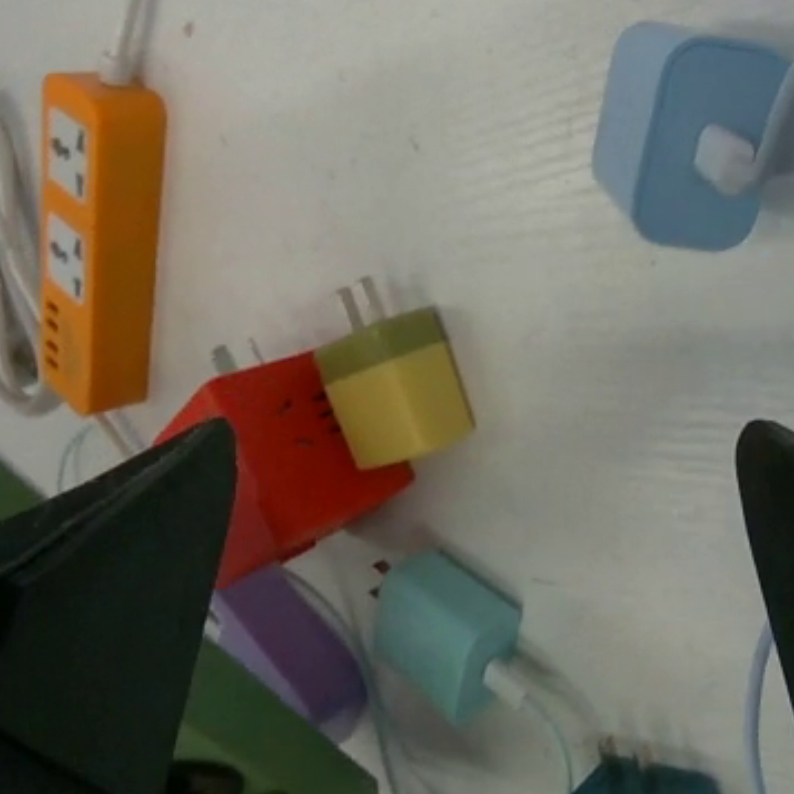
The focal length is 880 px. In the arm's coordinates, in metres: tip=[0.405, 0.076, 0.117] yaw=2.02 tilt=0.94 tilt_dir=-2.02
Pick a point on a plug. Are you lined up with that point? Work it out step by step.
Plug: pixel (390, 376)
Going straight down, the gripper lands at: (742, 350)
Error right in the image ≈ -0.104 m
Error up in the image ≈ -0.018 m
Image right, in the arm's axes = (cos(yaw), sin(yaw)) = (cos(2.02), sin(2.02)) = (-0.434, 0.901)
Image up, in the arm's axes = (-sin(yaw), cos(yaw)) = (-0.901, -0.434)
Move = error right · image right + error up · image up = -0.104 · (-0.434, 0.901) + (-0.018) · (-0.901, -0.434) = (0.061, -0.086) m
Goal = tip + move = (0.405, 0.076) + (0.061, -0.086) = (0.466, -0.010) m
Distance to move = √(0.061² + (-0.086)²) = 0.105 m
Lined up (within 0.02 m)? 0.105 ≥ 0.02, so no
